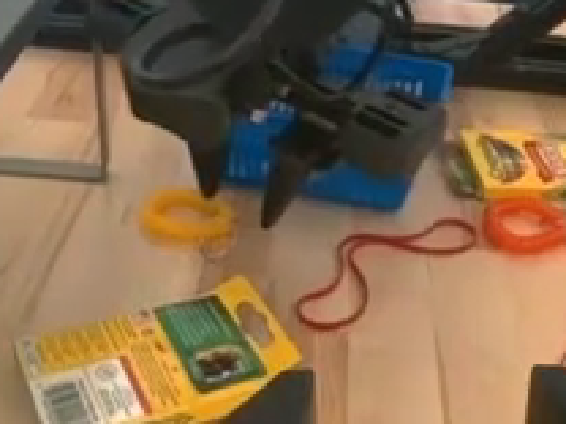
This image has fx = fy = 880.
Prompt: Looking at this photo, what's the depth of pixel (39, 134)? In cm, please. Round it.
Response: 59 centimeters

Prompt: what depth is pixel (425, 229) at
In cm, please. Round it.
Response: 52 centimeters

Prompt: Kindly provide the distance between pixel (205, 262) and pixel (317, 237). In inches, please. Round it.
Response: 3 inches

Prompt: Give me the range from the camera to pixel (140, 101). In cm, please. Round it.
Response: 38 centimeters

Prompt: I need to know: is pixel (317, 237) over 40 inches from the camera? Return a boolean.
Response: False

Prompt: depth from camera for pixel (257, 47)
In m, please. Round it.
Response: 0.36 meters

